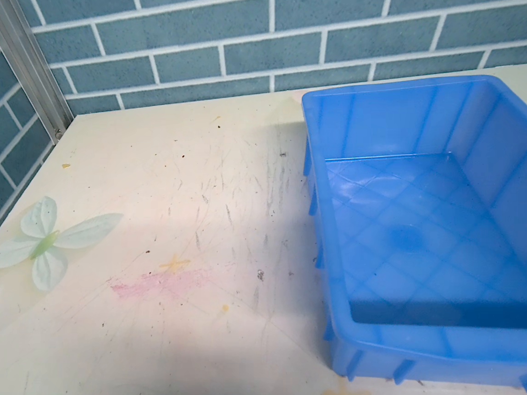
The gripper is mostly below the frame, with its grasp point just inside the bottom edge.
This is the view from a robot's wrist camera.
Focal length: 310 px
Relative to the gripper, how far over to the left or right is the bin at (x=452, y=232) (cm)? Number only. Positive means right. +16.3
